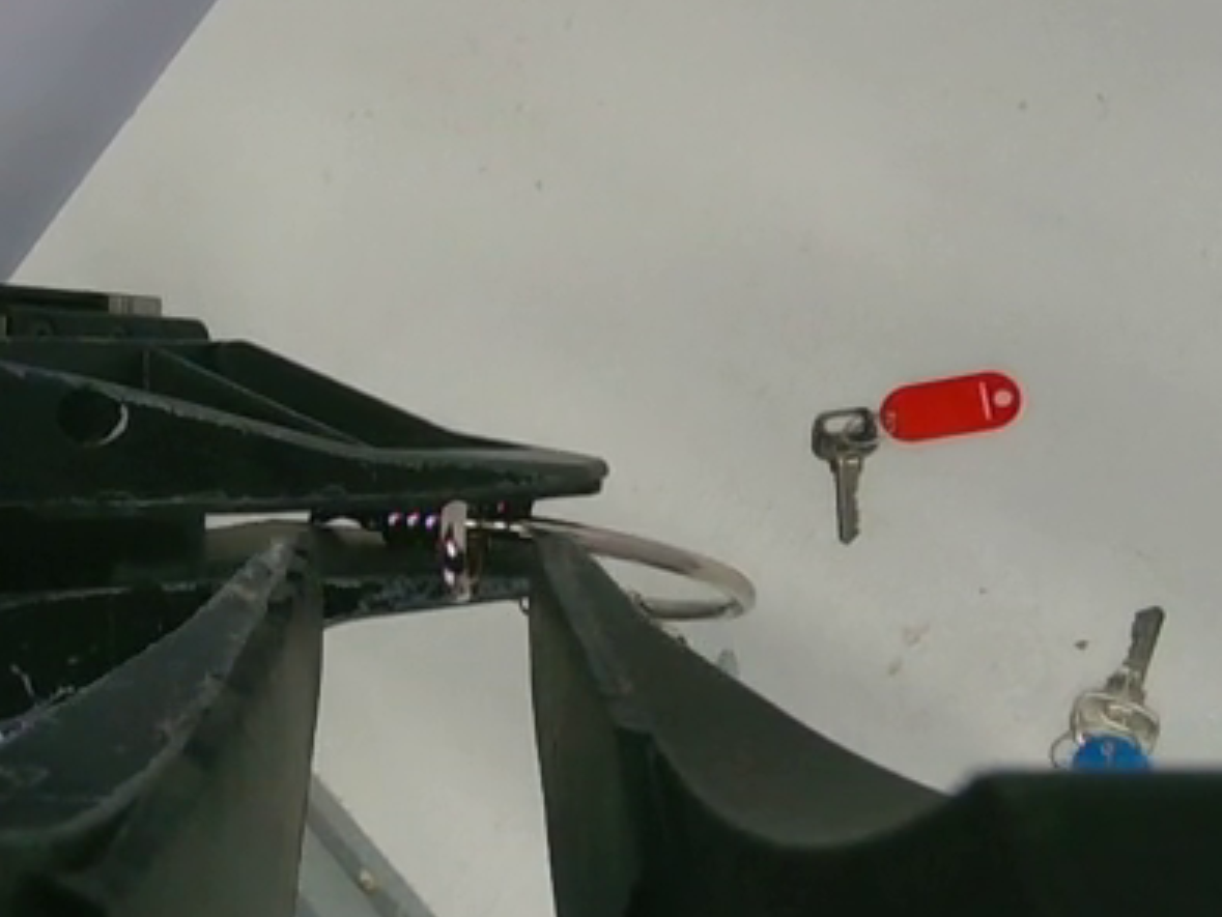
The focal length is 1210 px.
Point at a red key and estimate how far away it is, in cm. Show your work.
Pixel: (968, 405)
Edge pixels: (881, 418), (1022, 396)
Size in the image = √((1022 − 881)² + (418 − 396)²) = 143 px
True size ≈ 4.9 cm
Depth = focal length × true size ÷ size in the image = 1210 × 4.9 ÷ 143 = 41.5 cm
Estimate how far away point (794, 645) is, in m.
0.45
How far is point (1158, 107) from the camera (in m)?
0.45
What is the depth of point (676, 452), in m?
0.50
